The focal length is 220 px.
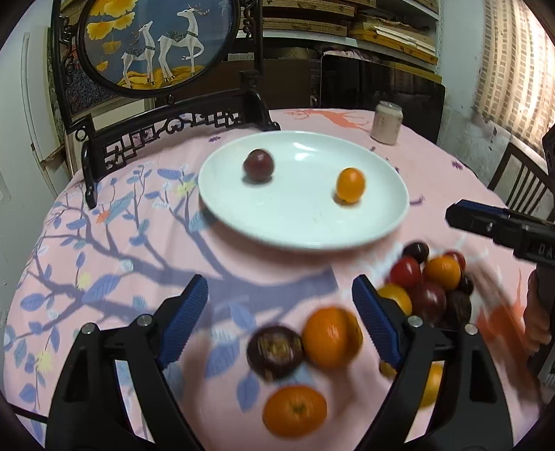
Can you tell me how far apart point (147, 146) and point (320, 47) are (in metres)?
1.15

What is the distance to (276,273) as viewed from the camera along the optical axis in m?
0.19

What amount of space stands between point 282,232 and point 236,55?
110.4 cm

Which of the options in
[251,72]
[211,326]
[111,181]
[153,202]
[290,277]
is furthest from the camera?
[251,72]

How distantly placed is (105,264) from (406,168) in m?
0.48

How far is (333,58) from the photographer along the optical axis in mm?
822

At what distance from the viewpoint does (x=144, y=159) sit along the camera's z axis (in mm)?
334

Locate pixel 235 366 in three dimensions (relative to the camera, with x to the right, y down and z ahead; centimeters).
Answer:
(-3.0, 10.0, 12.8)

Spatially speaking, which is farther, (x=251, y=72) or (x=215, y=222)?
(x=251, y=72)

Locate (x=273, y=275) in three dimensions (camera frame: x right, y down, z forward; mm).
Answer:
(-4, 43, 186)

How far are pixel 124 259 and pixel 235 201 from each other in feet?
0.48

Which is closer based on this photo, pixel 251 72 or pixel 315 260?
pixel 315 260

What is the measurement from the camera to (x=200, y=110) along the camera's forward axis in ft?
1.18

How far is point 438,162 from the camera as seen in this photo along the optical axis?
0.37 metres

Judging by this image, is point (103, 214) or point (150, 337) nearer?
point (150, 337)

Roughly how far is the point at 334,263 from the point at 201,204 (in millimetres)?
164

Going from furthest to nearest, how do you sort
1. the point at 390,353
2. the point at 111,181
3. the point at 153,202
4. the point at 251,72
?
the point at 251,72
the point at 111,181
the point at 153,202
the point at 390,353

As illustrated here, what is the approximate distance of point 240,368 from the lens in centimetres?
12.8

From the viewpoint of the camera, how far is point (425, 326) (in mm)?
65

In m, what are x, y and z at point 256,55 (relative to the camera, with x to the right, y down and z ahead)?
(-0.044, -0.350, 0.348)

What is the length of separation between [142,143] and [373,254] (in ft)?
1.33

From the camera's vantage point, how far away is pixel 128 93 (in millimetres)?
245

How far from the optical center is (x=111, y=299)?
154 mm
